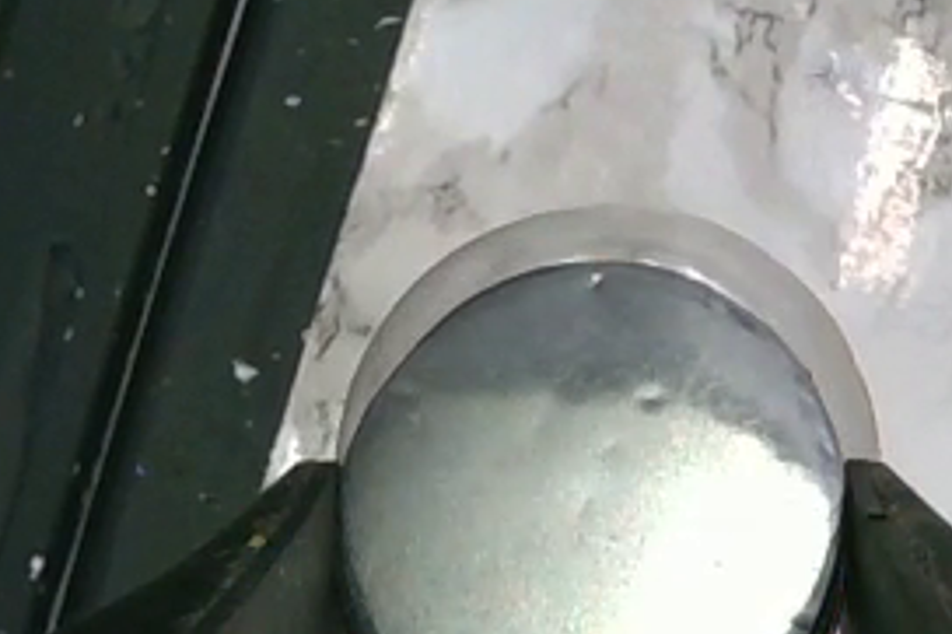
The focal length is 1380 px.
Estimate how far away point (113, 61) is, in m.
0.285
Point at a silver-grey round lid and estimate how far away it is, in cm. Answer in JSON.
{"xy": [593, 485], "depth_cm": 13.3}
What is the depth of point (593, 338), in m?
0.137
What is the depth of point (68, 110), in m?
0.285
